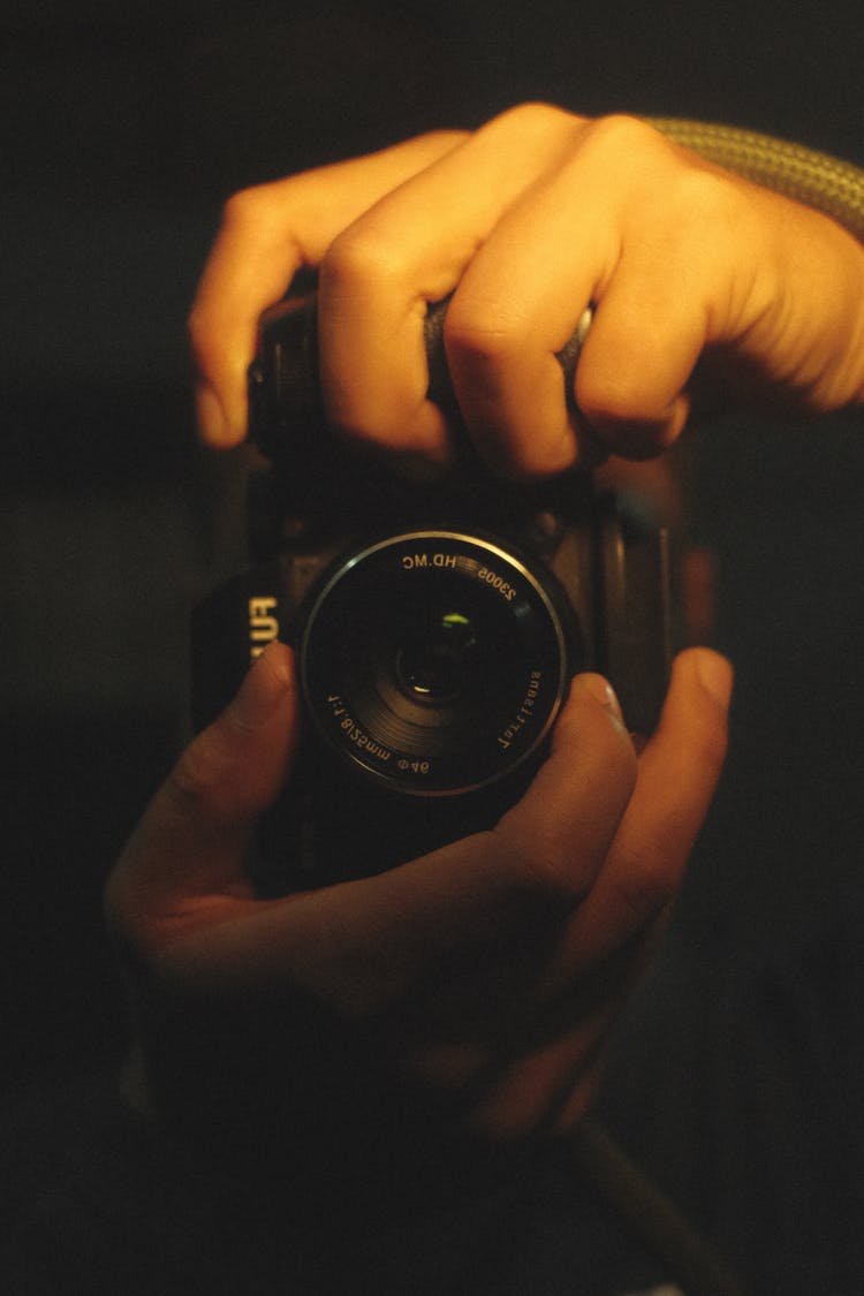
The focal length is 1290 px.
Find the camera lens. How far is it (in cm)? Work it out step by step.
Position in the image: (437, 661)
Edge pixels: (304, 700), (571, 618)
Size in the image = sqrt((571 - 304)^2 + (700 - 618)^2) = 279 px
Physical size ≈ 5.7 cm
Depth = focal length * physical size / size in the image = 1290 * 5.7 / 279 = 26.4 cm
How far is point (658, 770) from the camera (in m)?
0.264
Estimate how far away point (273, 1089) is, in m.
0.266
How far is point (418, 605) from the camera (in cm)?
26.8
